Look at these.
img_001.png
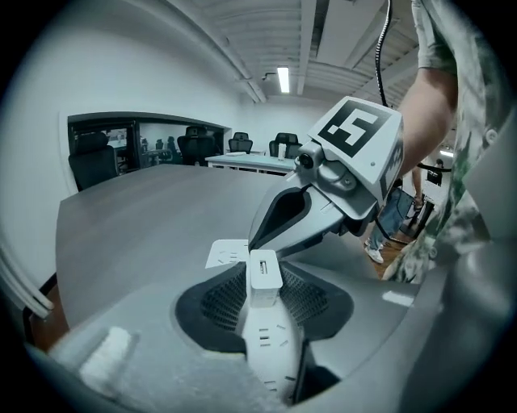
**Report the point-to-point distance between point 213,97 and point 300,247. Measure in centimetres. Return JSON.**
{"estimate_cm": 304.6}

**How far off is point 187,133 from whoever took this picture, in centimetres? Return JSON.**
{"estimate_cm": 128.4}

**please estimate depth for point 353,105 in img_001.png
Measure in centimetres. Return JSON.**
{"estimate_cm": 9.7}

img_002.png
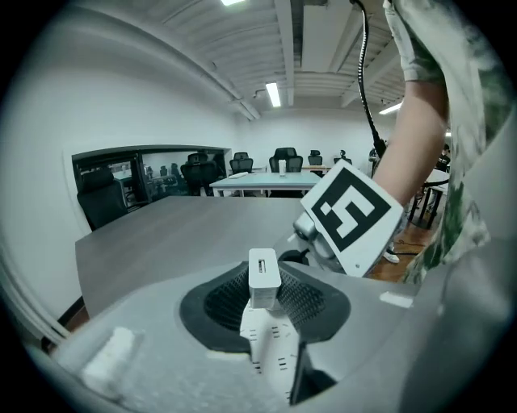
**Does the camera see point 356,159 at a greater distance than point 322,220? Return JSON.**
{"estimate": true}

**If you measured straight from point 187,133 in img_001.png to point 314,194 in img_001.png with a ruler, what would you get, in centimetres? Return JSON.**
{"estimate_cm": 174.4}

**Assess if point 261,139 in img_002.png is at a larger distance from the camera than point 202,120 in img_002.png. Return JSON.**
{"estimate": true}

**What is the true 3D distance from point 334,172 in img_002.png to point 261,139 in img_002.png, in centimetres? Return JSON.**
{"estimate_cm": 393.8}

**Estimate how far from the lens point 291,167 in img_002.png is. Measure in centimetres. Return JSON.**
{"estimate_cm": 168.5}

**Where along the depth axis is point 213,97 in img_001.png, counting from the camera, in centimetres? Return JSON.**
{"estimate_cm": 193.5}

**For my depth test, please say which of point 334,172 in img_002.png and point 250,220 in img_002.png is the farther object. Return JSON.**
{"estimate": "point 250,220 in img_002.png"}

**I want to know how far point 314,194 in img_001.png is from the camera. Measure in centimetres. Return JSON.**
{"estimate_cm": 12.7}

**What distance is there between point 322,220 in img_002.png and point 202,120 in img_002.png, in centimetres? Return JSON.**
{"estimate_cm": 281.9}

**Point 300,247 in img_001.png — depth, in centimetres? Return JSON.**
{"estimate_cm": 12.3}

